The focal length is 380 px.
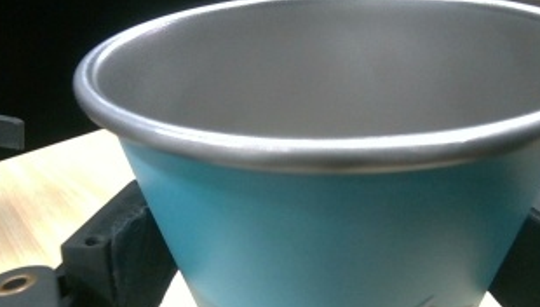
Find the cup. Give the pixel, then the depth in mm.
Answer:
[337,243], 43 mm

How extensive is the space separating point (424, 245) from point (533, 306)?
43 mm

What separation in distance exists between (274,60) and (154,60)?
0.107 feet

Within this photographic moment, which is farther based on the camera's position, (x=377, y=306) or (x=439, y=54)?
(x=439, y=54)

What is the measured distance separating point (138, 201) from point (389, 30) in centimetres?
7.1

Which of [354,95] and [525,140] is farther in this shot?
[354,95]

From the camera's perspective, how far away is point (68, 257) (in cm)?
6.4

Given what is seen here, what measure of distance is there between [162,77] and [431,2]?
6.2 centimetres

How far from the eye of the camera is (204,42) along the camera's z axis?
0.09 m

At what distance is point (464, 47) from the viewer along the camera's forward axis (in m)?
0.08

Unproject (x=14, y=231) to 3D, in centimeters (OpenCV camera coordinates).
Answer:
(-21.6, 6.6, 32.7)

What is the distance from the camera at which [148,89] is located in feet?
0.26

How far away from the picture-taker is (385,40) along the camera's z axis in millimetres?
94

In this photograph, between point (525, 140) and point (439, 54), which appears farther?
point (439, 54)

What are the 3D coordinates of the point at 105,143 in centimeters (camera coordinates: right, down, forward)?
(-20.0, -1.1, 47.0)

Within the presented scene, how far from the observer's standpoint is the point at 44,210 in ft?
1.16

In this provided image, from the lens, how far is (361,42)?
0.318 feet

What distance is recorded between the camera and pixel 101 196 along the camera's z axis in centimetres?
36.8
